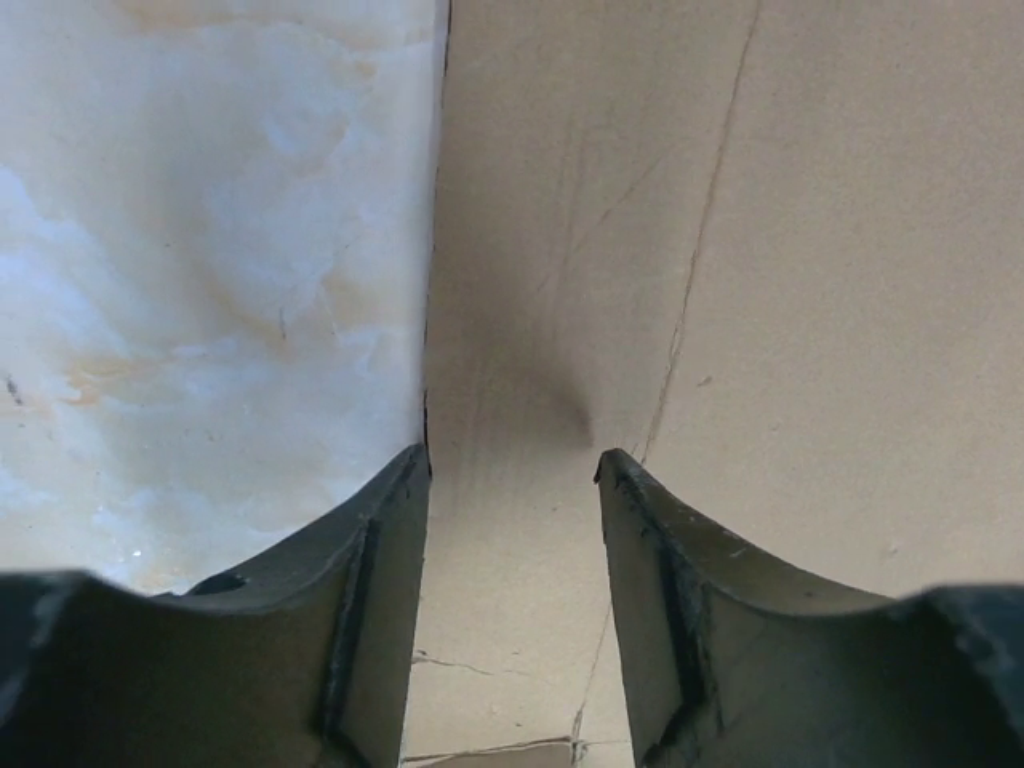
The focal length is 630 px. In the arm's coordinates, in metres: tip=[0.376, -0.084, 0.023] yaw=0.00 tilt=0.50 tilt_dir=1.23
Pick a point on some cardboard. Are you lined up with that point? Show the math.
Cardboard: at (727, 260)
Spot straight below the gripper: (519, 451)
Error right in the image ≈ 0.049 m
Error up in the image ≈ 0.046 m
Image right, in the arm's axes = (cos(yaw), sin(yaw)) = (cos(0.00), sin(0.00)) = (1.000, 0.000)
Image up, in the arm's axes = (-sin(yaw), cos(yaw)) = (0.000, 1.000)
Move = error right × image right + error up × image up = 0.049 × (1.000, 0.000) + 0.046 × (0.000, 1.000) = (0.049, 0.046) m
Target = tip + move = (0.376, -0.084) + (0.049, 0.046) = (0.425, -0.038) m
Distance to move = √(0.049² + 0.046²) = 0.067 m
Lined up (within 0.02 m)? 0.067 ≥ 0.02, so no
